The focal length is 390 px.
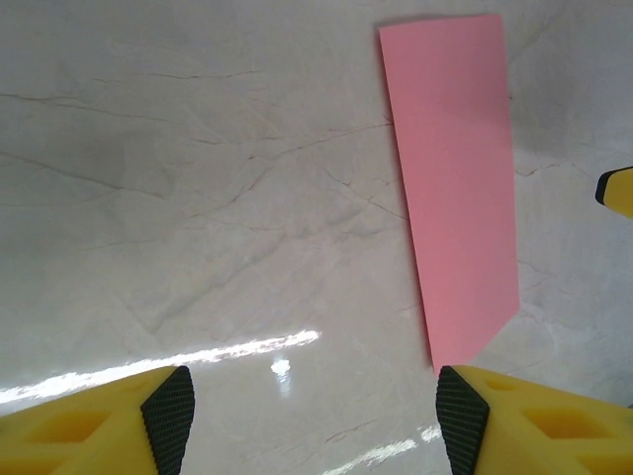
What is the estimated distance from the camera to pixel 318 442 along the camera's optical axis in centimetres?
19.8

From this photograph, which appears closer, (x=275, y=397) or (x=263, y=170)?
(x=263, y=170)

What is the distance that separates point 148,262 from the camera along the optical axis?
0.14 m

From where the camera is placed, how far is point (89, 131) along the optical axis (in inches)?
5.01

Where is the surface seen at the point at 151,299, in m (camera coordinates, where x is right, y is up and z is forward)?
(-0.060, -0.023, 0.146)

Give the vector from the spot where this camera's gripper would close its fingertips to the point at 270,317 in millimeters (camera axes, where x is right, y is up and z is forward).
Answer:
(-19, 0, 80)

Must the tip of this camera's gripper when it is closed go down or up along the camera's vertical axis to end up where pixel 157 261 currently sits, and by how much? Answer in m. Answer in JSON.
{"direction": "up", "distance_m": 0.027}

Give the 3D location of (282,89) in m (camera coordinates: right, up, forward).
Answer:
(-0.012, 0.061, 0.159)

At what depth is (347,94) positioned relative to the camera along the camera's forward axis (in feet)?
0.57

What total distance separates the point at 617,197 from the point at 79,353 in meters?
0.22

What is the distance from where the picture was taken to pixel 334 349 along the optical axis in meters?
0.19

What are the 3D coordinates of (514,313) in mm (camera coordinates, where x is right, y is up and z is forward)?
(144, -53, 272)

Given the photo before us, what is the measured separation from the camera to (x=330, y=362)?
194 mm

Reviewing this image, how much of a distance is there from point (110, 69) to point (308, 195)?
88mm

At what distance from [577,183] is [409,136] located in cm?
17.5

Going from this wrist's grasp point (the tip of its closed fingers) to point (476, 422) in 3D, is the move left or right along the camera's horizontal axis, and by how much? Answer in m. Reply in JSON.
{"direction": "right", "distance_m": 0.031}

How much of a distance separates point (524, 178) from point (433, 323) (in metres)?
0.12

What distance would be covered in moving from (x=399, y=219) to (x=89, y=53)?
0.491ft

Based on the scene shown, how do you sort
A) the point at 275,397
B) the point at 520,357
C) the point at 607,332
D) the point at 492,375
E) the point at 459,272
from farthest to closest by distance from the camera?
the point at 607,332
the point at 520,357
the point at 459,272
the point at 275,397
the point at 492,375

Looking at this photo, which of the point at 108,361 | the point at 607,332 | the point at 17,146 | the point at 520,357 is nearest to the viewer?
the point at 17,146

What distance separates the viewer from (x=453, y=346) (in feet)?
0.80

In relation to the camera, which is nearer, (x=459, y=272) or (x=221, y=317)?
(x=221, y=317)

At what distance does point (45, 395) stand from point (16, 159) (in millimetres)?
79

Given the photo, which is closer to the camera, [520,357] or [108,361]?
[108,361]

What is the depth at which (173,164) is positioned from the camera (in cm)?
14.2

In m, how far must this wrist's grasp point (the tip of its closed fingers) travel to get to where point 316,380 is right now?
0.10

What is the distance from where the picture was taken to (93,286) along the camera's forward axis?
0.14 metres
